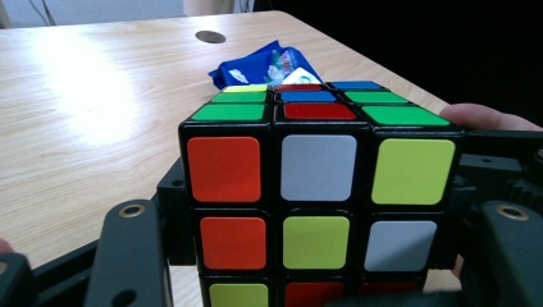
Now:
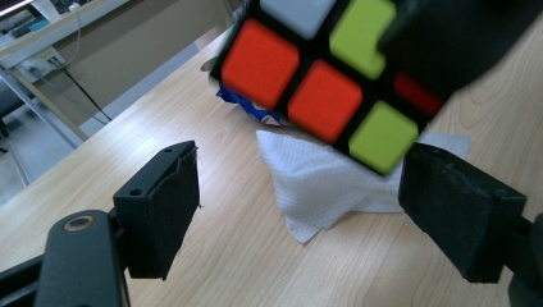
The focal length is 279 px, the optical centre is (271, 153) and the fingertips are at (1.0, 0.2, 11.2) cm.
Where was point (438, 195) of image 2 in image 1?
[412, 297]
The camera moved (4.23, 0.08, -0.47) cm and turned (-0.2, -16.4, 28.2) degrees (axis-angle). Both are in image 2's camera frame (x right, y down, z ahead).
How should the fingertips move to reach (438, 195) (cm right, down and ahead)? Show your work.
Same point in image 1: (412, 297)
Lens distortion: small
Corrected for the turn = (412, 297) rotated by (0.2, 16.4, -28.2) degrees = (602, 205)
Shift in x = 602 - 438 = 164 px
Pixels from centre = 602 - 271 = 331 px
Depth = (focal length × move right - pixels from centre × move ahead) / shift = (279 × 4.23 - 331 × (-0.47)) / 164 = (1180.17 - (-155.57)) / 164 = 1335.74 / 164 = 8.1 cm
Right of the camera = (x - centre x) × depth / focal length = (438 - 271) × 8.1 / 279 = 4.8 cm
Down from the camera = (y - centre y) × depth / focal length = (195 - 153) × 8.1 / 279 = 1.2 cm
Offset = (right, down, depth) - fingertips = (4.8, 1.2, 8.1) - (1.0, 0.2, 11.2) = (3.8, 1.0, -3.1) cm
Between the fingers? maybe
